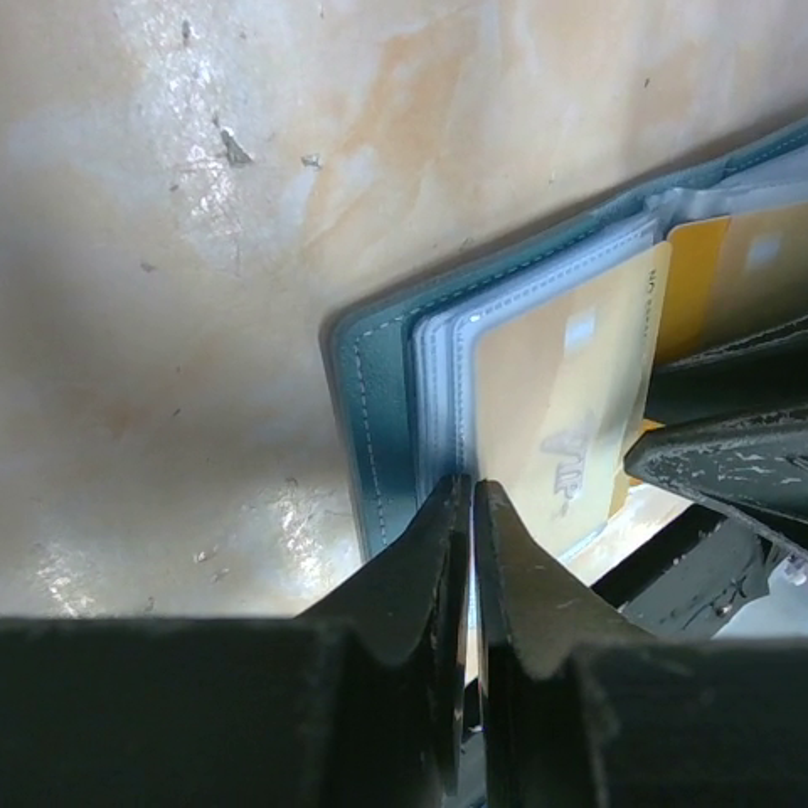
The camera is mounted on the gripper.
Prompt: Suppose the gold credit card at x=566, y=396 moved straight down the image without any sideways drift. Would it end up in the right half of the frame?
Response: yes

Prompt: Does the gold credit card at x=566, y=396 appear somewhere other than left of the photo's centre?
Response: yes

